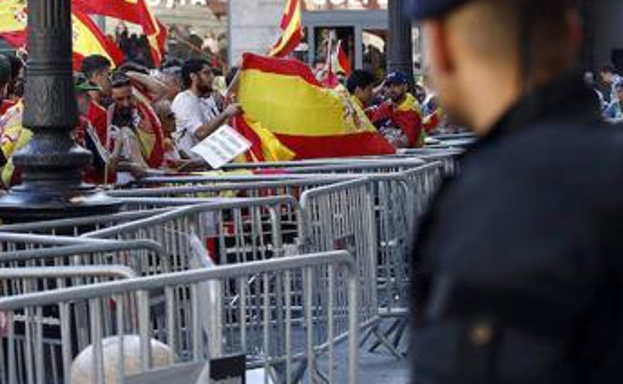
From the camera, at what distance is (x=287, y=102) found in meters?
17.5

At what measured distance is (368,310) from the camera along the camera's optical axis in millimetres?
11945

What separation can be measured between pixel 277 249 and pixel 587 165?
8000 mm

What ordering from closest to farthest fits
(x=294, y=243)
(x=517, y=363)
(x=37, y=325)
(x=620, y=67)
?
(x=517, y=363), (x=37, y=325), (x=294, y=243), (x=620, y=67)

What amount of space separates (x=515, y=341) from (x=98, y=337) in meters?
3.73

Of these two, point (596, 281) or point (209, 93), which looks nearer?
point (596, 281)

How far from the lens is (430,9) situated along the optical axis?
3063 millimetres

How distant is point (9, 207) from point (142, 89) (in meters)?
5.17

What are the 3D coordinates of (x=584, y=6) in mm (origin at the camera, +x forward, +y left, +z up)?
(42668, -4838, 3295)

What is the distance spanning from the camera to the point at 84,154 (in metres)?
12.1

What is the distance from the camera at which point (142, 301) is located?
6.55m

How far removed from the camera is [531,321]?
9.13 ft

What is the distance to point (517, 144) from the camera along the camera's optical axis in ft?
9.50

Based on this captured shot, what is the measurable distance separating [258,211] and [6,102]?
6.55m

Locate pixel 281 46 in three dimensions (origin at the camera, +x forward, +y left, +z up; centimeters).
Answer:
(2328, 29, 141)

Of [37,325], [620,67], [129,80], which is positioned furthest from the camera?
[620,67]

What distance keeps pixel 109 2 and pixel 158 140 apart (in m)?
6.61

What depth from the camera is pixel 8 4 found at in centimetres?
2193

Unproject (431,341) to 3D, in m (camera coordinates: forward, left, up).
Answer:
(2.87, -0.14, -0.18)

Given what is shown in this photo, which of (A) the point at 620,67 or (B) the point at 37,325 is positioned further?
(A) the point at 620,67

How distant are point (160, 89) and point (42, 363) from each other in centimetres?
1025

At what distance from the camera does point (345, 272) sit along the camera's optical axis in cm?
776

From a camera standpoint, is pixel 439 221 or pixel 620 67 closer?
pixel 439 221
